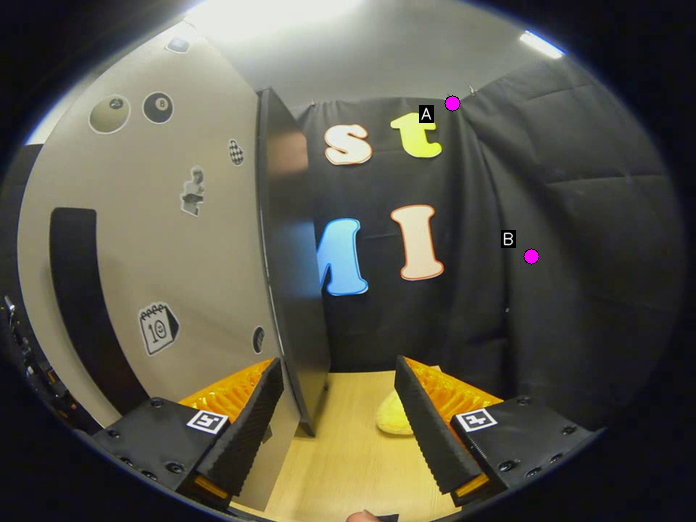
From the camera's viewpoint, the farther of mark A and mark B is mark A.
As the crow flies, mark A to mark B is 0.89m.
